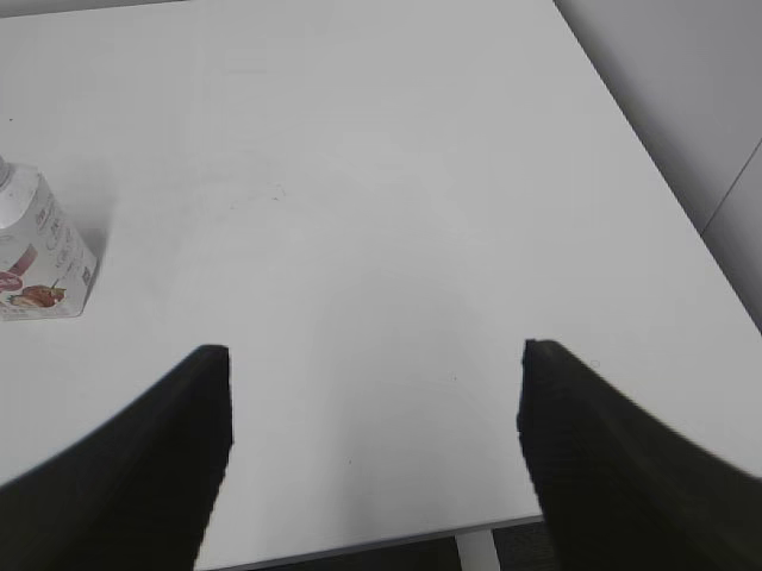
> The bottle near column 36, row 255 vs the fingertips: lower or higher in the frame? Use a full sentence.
In the frame, the bottle near column 36, row 255 appears higher than the fingertips.
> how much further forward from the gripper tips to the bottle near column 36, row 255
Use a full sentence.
Along the gripper's pointing direction, the bottle near column 36, row 255 lies ahead of the fingertips by 266 millimeters.
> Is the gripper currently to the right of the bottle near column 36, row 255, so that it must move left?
yes
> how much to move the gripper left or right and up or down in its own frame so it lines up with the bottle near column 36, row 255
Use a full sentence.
The alignment correction needed for the bottle near column 36, row 255 in the gripper frame is 223 millimeters to the left and 84 millimeters down.
